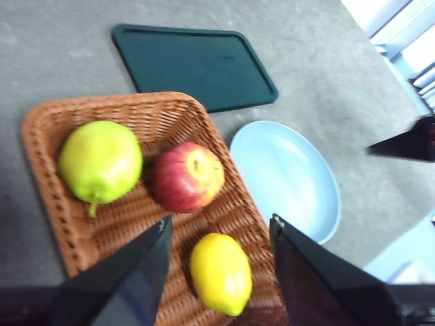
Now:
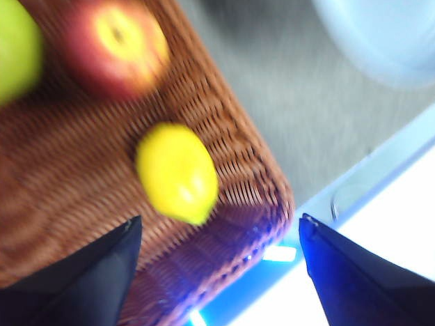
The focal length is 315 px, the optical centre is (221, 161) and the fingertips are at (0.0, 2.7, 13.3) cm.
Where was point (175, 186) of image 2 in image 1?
[223, 277]
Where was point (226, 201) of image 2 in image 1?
[250, 304]
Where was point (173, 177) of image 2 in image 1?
[224, 271]
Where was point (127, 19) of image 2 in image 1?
[204, 156]
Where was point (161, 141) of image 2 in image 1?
[215, 242]
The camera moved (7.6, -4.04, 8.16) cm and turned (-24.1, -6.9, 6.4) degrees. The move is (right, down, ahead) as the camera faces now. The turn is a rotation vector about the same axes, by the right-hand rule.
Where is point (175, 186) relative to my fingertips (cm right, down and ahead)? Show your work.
Same point in image 1: (223, 277)
Lens distortion: small
Corrected for the turn = (223, 277) rotated by (24.1, 6.9, -6.4) degrees = (265, 137)
Parallax in x = 265 − 175 = 90 px
Pixels from centre = 265 − 221 = 44 px
Depth = (focal length × move right − pixels from centre × move ahead) / parallax = (315 × 7.6 − 44 × 8.16) / 90 = (2394 − 359.04) / 90 = 2034.96 / 90 = 22.6 cm
Right of the camera = (x − centre x) × depth / focal length = (175 − 221) × 22.6 / 315 = -3.3 cm
Down from the camera = (y − centre y) × depth / focal length = (186 − 161) × 22.6 / 315 = 1.8 cm
From the fingertips = (right, down, depth) − fingertips = (-3.3, 1.8, 22.6) − (0.0, 2.7, 13.3) = (-3.3, -0.9, 9.3) cm
Between the fingers? no
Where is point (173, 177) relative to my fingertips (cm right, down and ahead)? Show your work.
Same point in image 1: (224, 271)
Lens distortion: small
Corrected for the turn = (224, 271) rotated by (24.1, 6.9, -6.4) degrees = (266, 132)
Parallax in x = 266 − 173 = 93 px
Pixels from centre = 266 − 221 = 45 px
Depth = (focal length × move right − pixels from centre × move ahead) / parallax = (315 × 7.6 − 45 × 8.16) / 93 = (2394 − 367.2) / 93 = 2026.8 / 93 = 21.8 cm
Right of the camera = (x − centre x) × depth / focal length = (173 − 221) × 21.8 / 315 = -3.3 cm
Down from the camera = (y − centre y) × depth / focal length = (177 − 161) × 21.8 / 315 = 1.1 cm
From the fingertips = (right, down, depth) − fingertips = (-3.3, 1.1, 21.8) − (0.0, 2.7, 13.3) = (-3.3, -1.6, 8.5) cm
Between the fingers? no
